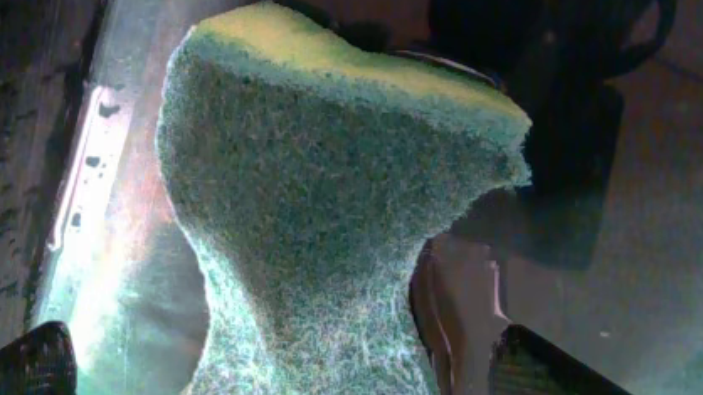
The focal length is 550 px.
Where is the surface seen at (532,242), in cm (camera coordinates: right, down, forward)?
(3.8, 0.9, 12.3)

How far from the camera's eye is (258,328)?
0.321ft

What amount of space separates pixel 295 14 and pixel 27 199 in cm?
8.1

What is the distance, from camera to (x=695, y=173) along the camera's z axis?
4.39 inches

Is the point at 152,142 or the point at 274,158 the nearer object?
the point at 274,158

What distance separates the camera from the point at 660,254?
0.391 ft

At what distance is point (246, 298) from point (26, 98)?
2.59 inches

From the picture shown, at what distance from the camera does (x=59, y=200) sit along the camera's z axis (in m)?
0.14

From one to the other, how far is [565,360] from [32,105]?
11.3 cm

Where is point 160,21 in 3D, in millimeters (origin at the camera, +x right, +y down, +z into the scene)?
(-42, -39, 115)

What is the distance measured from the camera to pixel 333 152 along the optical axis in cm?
8.5

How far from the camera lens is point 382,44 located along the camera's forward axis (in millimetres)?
110

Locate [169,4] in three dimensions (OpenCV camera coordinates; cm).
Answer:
(-4.0, -4.2, 11.3)

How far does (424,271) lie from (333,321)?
0.130ft

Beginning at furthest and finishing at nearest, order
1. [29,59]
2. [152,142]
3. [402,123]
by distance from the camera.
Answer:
[152,142] > [29,59] > [402,123]

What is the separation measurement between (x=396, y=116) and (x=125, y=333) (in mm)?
115

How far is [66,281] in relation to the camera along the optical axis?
150mm

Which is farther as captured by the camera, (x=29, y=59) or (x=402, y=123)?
(x=29, y=59)

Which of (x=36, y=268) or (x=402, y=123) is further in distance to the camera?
(x=36, y=268)

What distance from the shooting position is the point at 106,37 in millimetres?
118

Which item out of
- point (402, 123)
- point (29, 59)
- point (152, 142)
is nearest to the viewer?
point (402, 123)

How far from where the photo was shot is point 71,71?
0.382ft

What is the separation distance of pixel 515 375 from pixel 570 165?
0.04 m
